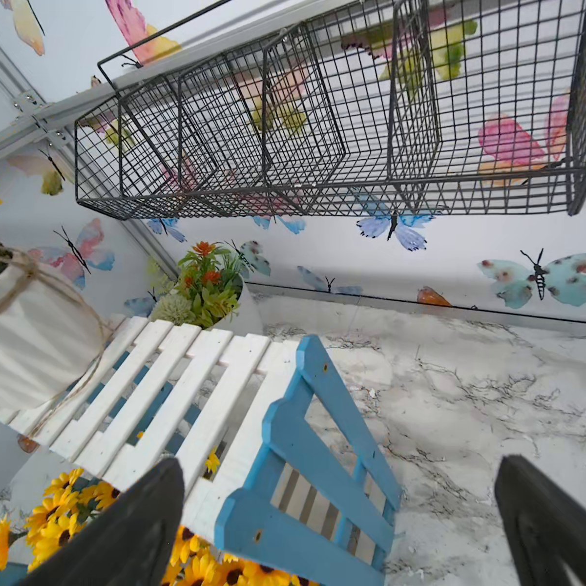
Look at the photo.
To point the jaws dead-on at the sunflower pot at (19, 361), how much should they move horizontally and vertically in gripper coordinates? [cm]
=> 20.9 centimeters to the left / 4.7 centimeters down
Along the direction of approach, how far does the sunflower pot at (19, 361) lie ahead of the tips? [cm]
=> roughly 11.0 centimeters
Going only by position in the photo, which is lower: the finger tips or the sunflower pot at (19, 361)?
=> the finger tips
